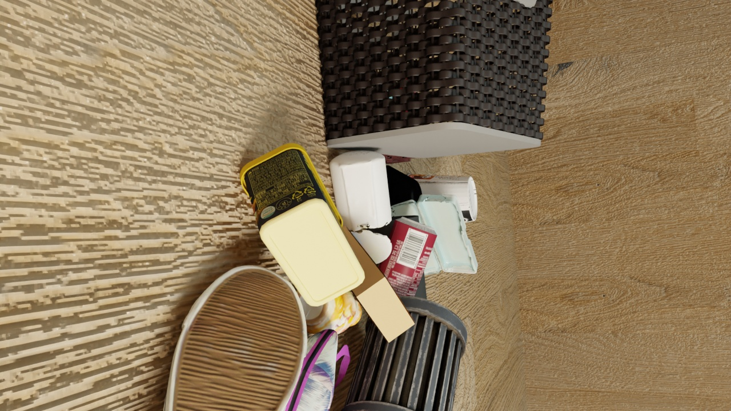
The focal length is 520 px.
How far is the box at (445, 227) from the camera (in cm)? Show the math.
Edge pixels: (421, 195), (449, 272)
True size ≈ 14.3 cm
Size in the image = √((449 − 421)² + (272 − 195)²) = 82 px
Distance from the camera = focal length × true size / size in the image = 520 × 14.3 / 82 = 90.7 cm
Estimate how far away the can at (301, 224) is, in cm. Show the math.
Edge pixels: (264, 154), (335, 297)
True size ≈ 15.9 cm
Size in the image = √((335 − 264)² + (297 − 154)²) = 160 px
Distance from the camera = focal length × true size / size in the image = 520 × 15.9 / 160 = 51.7 cm
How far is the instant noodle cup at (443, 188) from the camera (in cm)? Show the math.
Edge pixels: (409, 176), (473, 178)
True size ≈ 12.5 cm
Size in the image = √((473 − 409)² + (178 − 176)²) = 64 px
Distance from the camera = focal length × true size / size in the image = 520 × 12.5 / 64 = 101.6 cm
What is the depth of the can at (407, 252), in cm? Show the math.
Edge pixels: (420, 223), (397, 294)
True size ≈ 10.5 cm
Size in the image = √((420 − 397)² + (294 − 223)²) = 75 px
Distance from the camera = focal length × true size / size in the image = 520 × 10.5 / 75 = 72.8 cm
